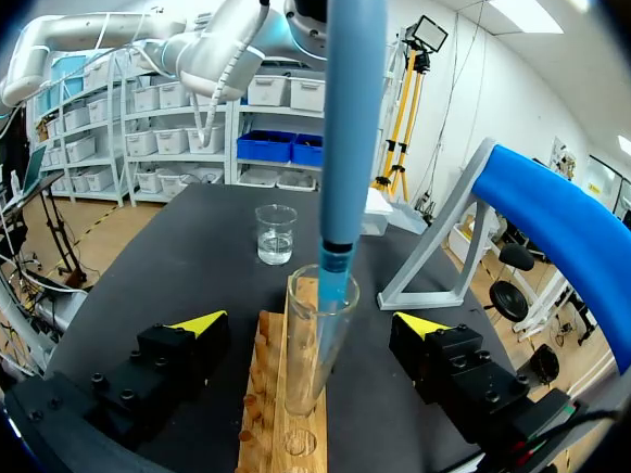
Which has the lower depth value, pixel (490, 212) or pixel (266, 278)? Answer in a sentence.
In this photo, of pixel (490, 212) and pixel (266, 278), the one closer to the camera is pixel (490, 212).
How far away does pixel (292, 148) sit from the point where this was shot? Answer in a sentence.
In this image, the depth of pixel (292, 148) is roughly 164.1 cm.
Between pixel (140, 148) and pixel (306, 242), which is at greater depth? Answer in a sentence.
Comparing pixel (140, 148) with pixel (306, 242), the object at greater depth is pixel (140, 148).
